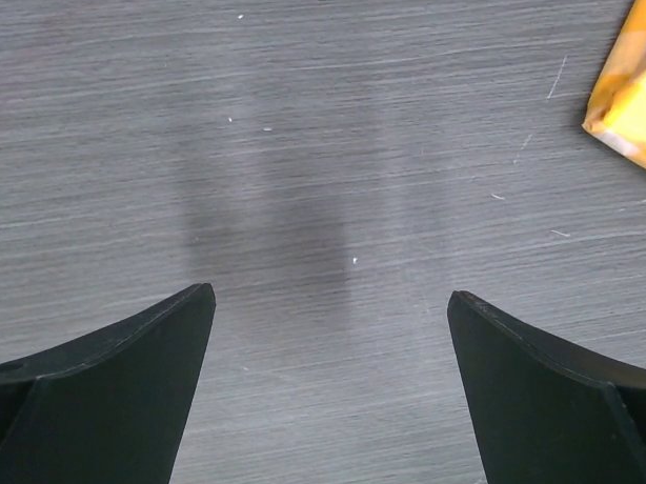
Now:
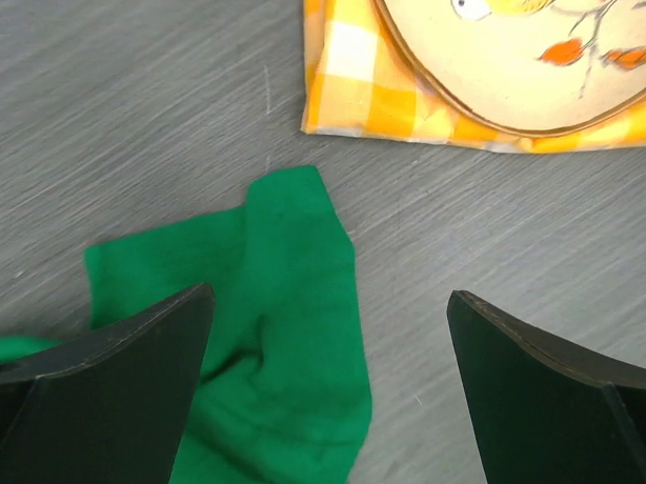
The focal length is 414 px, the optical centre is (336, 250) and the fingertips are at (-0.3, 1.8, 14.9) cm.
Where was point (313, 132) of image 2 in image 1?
[595, 131]
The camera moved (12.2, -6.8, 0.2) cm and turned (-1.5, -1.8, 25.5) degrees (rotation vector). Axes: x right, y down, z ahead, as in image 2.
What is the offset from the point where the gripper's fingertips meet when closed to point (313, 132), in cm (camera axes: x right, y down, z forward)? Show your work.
Same point in image 1: (595, 131)
Lens distortion: small
With the camera's turn undone = (595, 131) rotated by (1.5, 1.8, -25.5) degrees = (534, 11)
Parallax in x = 534 - 313 = 221 px
Pixels from centre = 534 - 336 = 198 px
Depth = (focal length * move right - pixels from centre * move ahead) / parallax = (414 * 12.2 - 198 * 0.2) / 221 = (5050.8 - 39.6) / 221 = 5011.2 / 221 = 22.7 cm
Right of the camera = (x - centre x) * depth / focal length = (313 - 336) * 22.7 / 414 = -1.3 cm
Down from the camera = (y - centre y) * depth / focal length = (132 - 250) * 22.7 / 414 = -6.5 cm
From the fingertips = (right, down, depth) - fingertips = (-1.3, -6.5, 22.7) - (-0.3, 1.8, 14.9) = (-1.0, -8.3, 7.8) cm
Would the fingertips close on that exact spot? no
